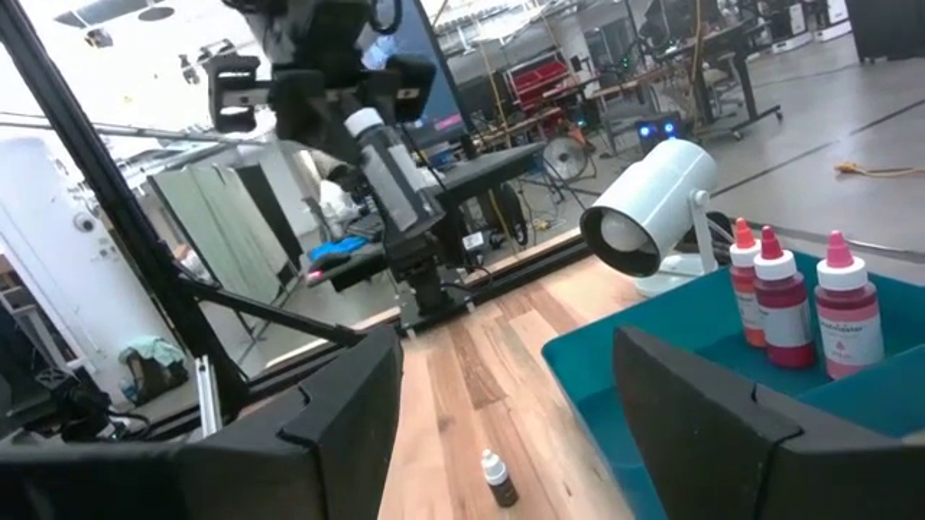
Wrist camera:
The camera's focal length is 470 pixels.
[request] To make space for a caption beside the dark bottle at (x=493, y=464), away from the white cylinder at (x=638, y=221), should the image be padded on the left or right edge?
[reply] left
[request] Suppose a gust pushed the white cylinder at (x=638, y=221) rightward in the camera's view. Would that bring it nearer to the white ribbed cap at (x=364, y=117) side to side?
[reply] no
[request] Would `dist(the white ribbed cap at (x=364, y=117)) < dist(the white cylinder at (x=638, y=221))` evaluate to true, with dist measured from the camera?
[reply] yes
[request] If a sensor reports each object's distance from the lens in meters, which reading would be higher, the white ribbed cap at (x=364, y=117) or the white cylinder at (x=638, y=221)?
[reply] the white cylinder
